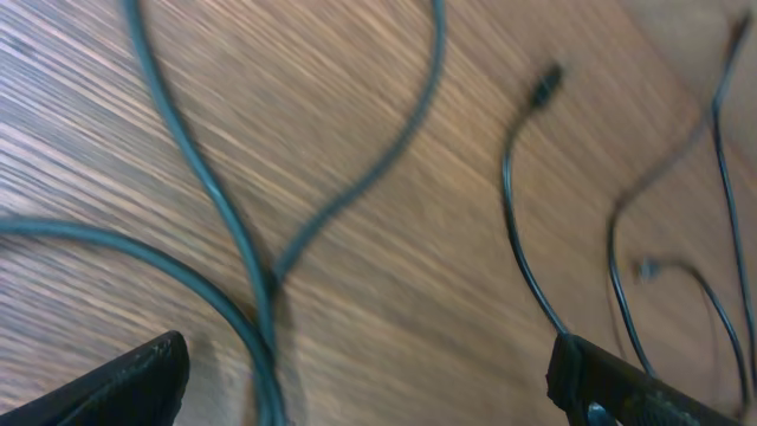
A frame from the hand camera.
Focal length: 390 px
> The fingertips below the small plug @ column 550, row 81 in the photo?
Yes.
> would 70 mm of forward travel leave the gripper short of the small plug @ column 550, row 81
Yes
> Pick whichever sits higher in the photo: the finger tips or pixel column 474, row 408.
The finger tips are higher in the photo.
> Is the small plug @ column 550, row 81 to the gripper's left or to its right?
Right, I think.
